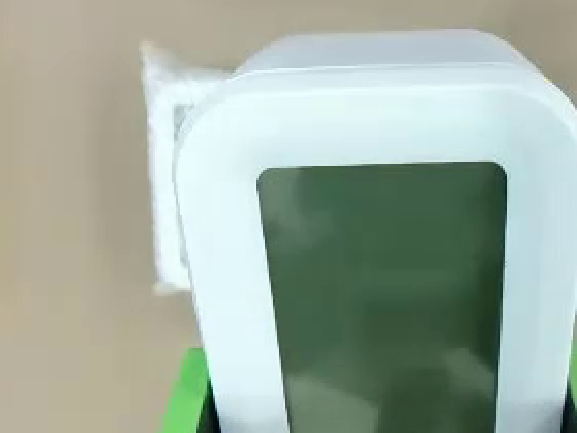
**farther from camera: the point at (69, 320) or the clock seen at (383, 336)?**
the point at (69, 320)

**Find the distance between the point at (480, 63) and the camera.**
10.4 centimetres

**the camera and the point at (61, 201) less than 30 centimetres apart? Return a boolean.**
false

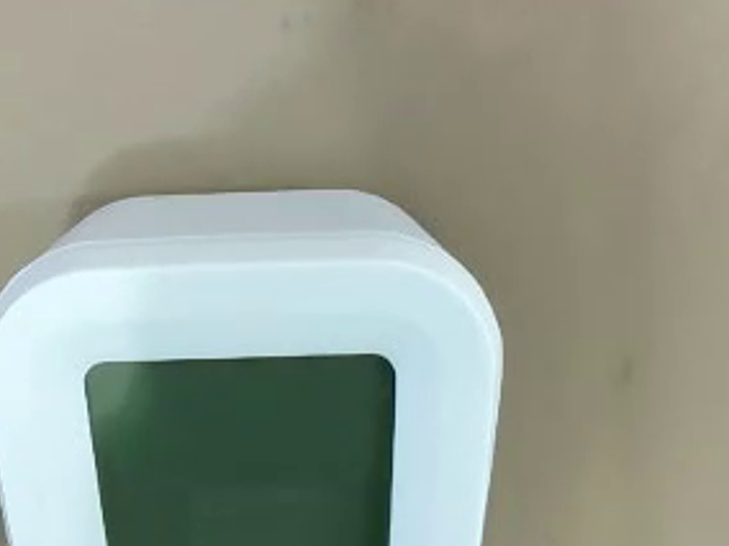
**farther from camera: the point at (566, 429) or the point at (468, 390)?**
the point at (566, 429)

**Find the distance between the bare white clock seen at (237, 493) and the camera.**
11.0 centimetres

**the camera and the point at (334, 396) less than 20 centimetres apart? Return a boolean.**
true

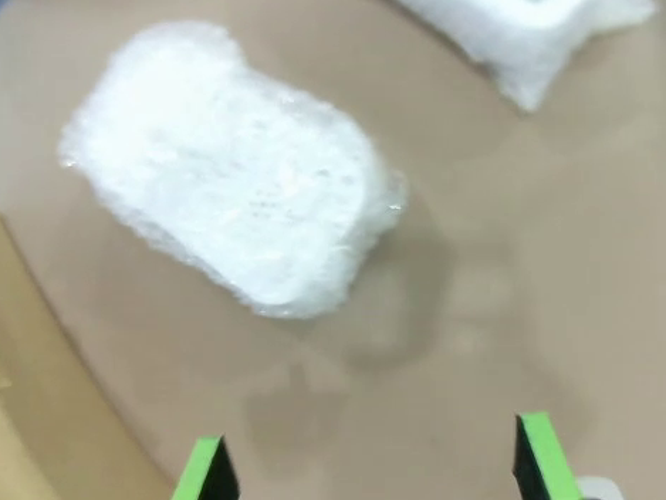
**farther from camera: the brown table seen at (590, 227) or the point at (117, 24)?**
the point at (117, 24)

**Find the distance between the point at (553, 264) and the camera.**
23.8 centimetres

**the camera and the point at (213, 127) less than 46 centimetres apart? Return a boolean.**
true

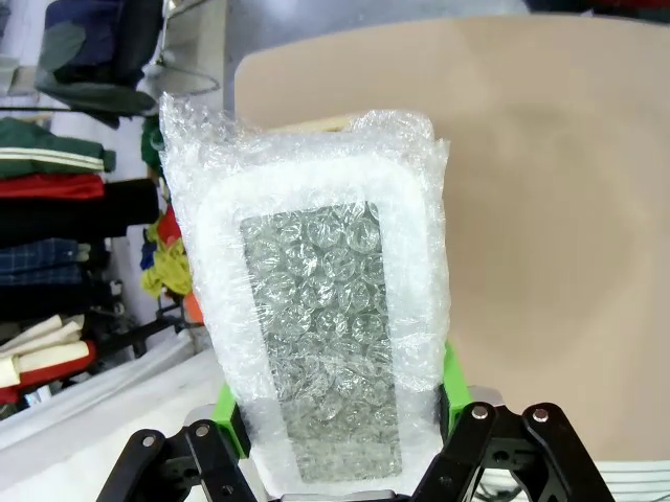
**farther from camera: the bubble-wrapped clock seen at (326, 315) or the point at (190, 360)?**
the point at (190, 360)

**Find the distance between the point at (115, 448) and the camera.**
110.8 centimetres

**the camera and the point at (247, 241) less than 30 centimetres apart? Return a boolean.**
true

